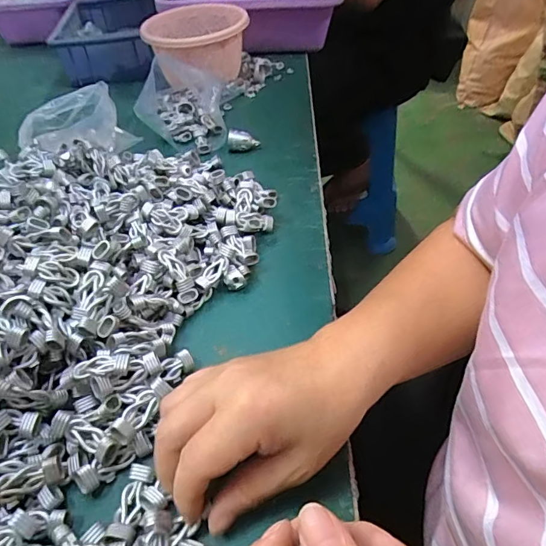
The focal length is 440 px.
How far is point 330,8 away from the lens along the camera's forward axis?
0.666 meters

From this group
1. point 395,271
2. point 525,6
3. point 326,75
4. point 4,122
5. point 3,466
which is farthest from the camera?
point 525,6

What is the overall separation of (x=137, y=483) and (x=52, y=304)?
0.137 meters

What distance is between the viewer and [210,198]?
414 millimetres

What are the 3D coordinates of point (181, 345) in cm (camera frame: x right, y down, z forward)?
(-6.9, 5.5, 33.3)

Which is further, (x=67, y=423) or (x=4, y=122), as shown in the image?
(x=4, y=122)

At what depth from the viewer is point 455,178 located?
172.4 centimetres

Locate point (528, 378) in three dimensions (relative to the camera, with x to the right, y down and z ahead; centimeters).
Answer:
(12.4, 5.2, 21.8)

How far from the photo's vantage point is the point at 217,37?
558 millimetres

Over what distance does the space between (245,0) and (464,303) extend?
22.32 inches

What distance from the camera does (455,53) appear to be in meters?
1.090

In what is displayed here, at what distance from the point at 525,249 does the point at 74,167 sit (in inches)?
15.16

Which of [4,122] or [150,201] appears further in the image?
[4,122]

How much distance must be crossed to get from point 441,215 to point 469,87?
631 mm

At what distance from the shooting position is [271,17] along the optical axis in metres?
0.662

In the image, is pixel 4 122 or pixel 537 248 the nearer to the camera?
pixel 537 248

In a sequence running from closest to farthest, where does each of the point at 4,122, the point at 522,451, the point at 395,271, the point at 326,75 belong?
1. the point at 522,451
2. the point at 395,271
3. the point at 4,122
4. the point at 326,75

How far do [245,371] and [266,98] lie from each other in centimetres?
50.3

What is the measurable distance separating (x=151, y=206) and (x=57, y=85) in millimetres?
478

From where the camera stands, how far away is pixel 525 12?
1657mm

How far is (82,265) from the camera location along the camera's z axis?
1.050ft

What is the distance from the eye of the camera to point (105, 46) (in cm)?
66.8

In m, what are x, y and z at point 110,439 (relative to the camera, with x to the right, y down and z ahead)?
(-0.096, 0.098, 0.255)
